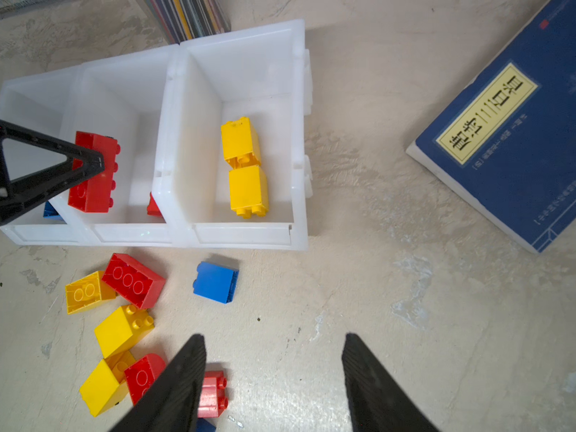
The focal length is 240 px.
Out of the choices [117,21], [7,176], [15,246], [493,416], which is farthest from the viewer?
[117,21]

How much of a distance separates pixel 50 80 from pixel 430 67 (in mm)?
416

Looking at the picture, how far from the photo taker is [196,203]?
0.235 meters

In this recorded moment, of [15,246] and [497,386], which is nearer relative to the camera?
[497,386]

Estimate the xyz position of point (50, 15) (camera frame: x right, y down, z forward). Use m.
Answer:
(-0.430, -0.339, 0.410)

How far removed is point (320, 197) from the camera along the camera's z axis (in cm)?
25.6

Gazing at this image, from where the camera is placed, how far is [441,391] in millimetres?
210

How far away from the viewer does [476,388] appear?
0.676ft

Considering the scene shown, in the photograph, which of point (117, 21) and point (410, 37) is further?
point (117, 21)

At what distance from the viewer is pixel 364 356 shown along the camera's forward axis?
0.081 m

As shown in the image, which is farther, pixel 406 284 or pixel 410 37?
pixel 410 37

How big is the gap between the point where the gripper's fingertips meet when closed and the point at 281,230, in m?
0.124

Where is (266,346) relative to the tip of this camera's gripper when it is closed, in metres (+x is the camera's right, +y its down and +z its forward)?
(-0.015, 0.071, 0.146)

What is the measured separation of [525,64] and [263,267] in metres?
0.294

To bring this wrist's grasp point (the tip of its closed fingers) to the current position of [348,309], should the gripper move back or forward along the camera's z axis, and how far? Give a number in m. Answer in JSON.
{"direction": "forward", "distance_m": 0.139}

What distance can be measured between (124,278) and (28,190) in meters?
0.126

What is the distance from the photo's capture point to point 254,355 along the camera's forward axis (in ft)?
0.791

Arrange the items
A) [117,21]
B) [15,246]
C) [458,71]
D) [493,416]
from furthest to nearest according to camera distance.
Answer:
[117,21]
[15,246]
[458,71]
[493,416]

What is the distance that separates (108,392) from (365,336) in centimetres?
25.3

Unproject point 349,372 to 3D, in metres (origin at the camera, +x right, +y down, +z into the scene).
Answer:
(0.022, 0.053, 0.090)

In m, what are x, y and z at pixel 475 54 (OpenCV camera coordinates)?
(0.187, -0.152, 0.253)

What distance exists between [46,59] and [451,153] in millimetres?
617

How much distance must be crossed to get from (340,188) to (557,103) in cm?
19.0

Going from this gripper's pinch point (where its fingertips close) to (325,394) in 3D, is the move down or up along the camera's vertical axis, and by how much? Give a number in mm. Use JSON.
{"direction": "down", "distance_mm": 101}

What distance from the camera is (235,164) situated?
10.37 inches

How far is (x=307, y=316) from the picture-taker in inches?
9.39

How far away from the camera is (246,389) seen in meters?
0.236
